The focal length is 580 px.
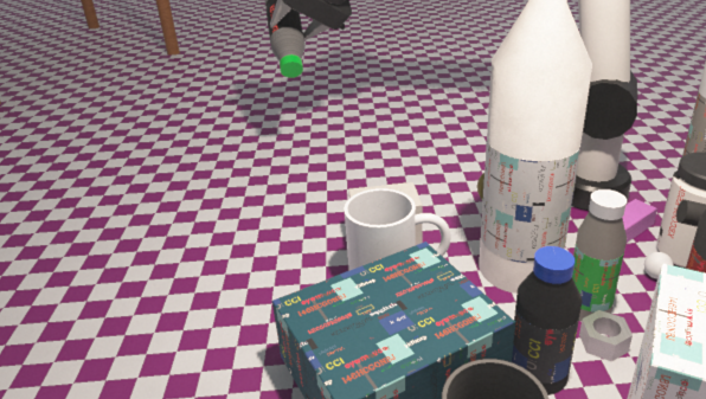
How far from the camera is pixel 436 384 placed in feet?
1.478

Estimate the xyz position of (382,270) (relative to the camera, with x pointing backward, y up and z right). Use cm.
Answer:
(-53.1, -6.4, 2.7)

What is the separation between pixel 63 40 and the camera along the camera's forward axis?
58.71 inches

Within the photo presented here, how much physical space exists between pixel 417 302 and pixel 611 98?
343mm

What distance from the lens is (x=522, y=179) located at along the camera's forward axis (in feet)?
1.719

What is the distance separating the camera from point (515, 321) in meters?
0.473

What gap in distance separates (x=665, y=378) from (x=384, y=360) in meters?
0.204

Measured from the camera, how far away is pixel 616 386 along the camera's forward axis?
1.595 ft

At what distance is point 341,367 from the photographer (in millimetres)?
438

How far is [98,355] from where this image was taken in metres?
0.562

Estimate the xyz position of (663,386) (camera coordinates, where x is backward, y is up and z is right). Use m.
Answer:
(-0.295, -0.097, 0.162)

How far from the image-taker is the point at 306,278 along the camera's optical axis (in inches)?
25.06

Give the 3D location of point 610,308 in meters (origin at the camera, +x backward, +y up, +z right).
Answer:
(-0.545, -0.105, 0.247)

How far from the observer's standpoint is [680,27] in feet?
4.484

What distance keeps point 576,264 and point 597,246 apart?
0.035m
